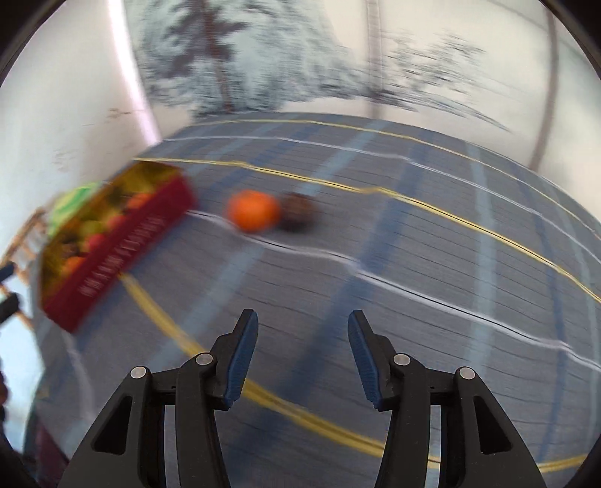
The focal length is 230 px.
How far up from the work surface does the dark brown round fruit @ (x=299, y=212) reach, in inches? approx. 0.9 inches
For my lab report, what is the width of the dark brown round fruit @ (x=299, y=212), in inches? approx. 1.3 inches
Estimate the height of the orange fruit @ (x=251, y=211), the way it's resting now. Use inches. approx. 1.2 inches
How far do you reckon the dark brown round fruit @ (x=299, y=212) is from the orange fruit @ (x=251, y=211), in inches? approx. 1.6 inches
